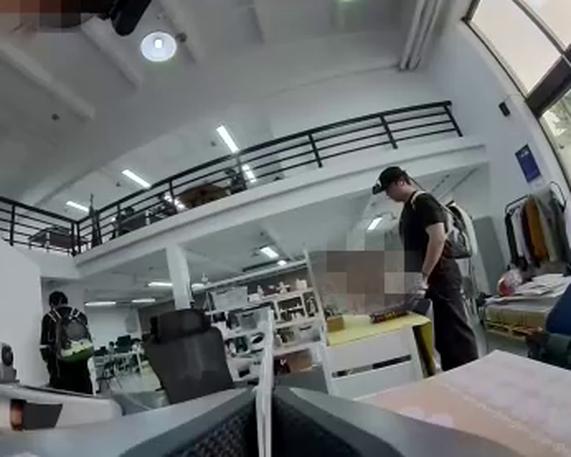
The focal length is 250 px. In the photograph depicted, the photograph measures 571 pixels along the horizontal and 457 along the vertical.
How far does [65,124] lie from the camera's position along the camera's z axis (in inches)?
183.66

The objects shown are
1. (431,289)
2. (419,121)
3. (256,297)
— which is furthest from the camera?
(419,121)

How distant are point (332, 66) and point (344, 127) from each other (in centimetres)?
153.7

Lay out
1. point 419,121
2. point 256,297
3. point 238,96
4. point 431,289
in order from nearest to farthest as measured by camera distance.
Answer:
point 431,289 < point 256,297 < point 419,121 < point 238,96

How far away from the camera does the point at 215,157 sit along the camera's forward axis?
7.168m

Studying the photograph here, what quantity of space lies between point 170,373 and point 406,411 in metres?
1.230

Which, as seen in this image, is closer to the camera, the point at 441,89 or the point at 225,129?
the point at 441,89

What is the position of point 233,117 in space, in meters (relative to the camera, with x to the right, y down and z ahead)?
(-1.269, -2.803, 6.058)

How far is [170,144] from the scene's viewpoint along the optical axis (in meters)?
6.328

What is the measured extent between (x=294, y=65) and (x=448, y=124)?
124.06 inches

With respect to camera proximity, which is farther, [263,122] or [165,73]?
[263,122]

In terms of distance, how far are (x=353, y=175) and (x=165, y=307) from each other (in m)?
6.172

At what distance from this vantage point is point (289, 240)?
623.5 centimetres

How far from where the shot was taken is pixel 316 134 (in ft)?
14.245

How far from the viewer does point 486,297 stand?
2.820 m

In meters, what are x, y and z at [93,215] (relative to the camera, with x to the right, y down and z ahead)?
(-4.235, -0.422, 4.695)

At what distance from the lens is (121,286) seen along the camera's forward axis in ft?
18.776

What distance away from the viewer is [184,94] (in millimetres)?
4913

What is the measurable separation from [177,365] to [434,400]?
1.294 m

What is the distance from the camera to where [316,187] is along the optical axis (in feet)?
12.491

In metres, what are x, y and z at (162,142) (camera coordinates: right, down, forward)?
(-3.239, -2.379, 6.200)

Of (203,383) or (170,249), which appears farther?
(170,249)

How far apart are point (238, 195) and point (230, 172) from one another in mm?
954
